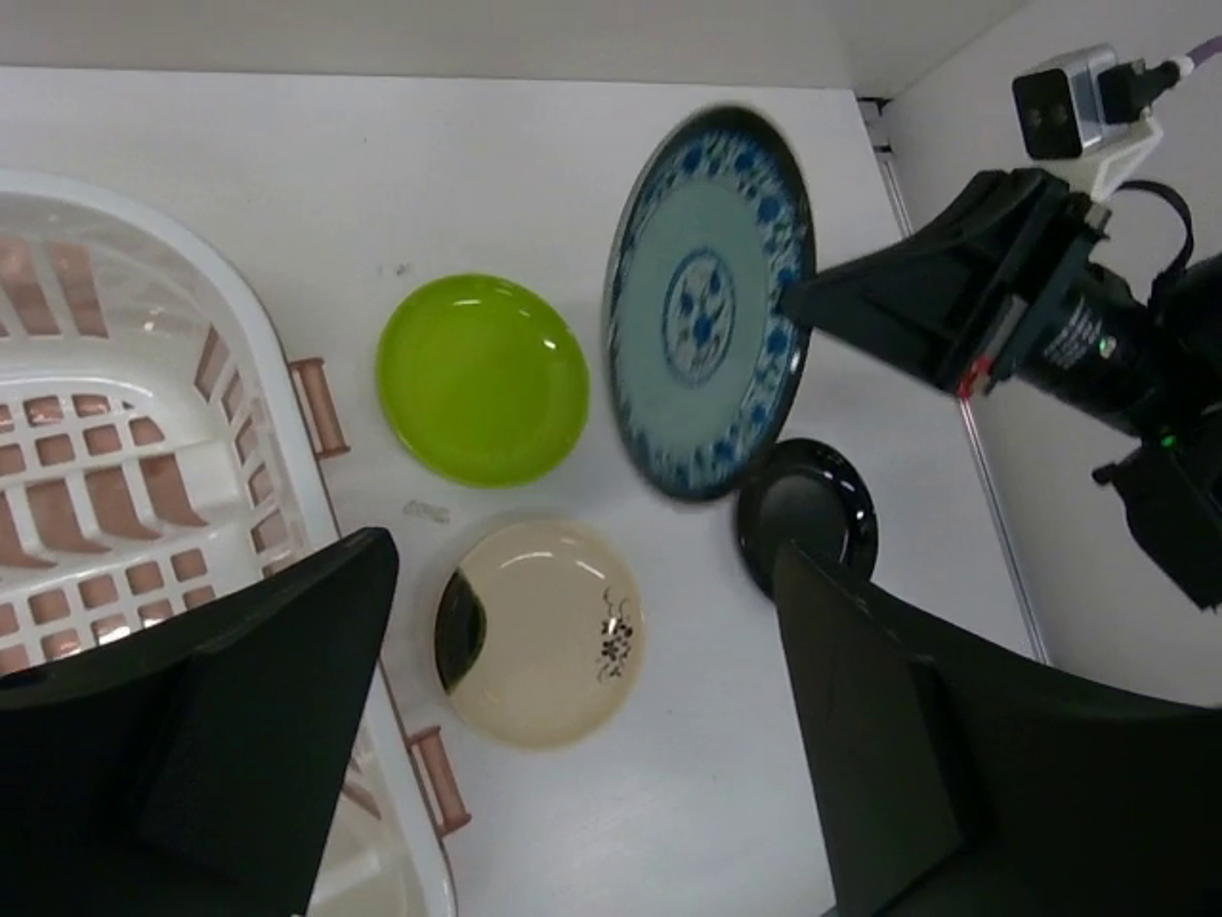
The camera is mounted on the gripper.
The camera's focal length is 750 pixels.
What would you say the width of the lime green plate at column 482, row 367 is, in millimetres?
149
Work out which of the blue-grey patterned plate at column 707, row 354 and the dish rack is closer to the camera.
blue-grey patterned plate
Range to the lime green plate at column 482, row 367, in millimetres?
523
